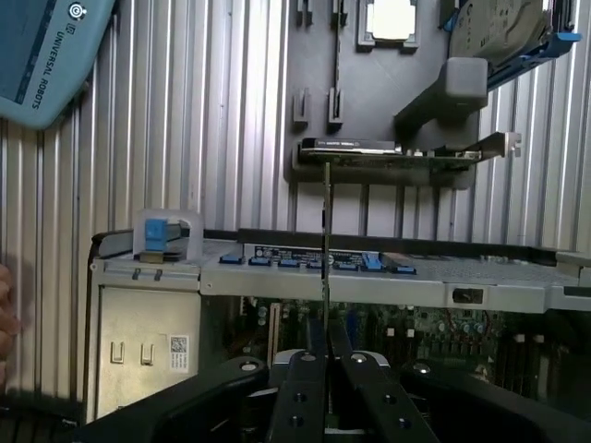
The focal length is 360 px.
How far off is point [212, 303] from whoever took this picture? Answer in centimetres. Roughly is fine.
27cm.

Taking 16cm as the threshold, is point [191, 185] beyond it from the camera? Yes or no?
Yes.

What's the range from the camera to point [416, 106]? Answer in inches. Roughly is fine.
13in.

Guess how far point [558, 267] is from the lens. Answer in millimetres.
341mm.

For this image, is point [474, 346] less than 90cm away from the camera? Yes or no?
Yes.

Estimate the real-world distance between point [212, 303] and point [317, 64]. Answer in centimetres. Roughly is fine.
27cm.

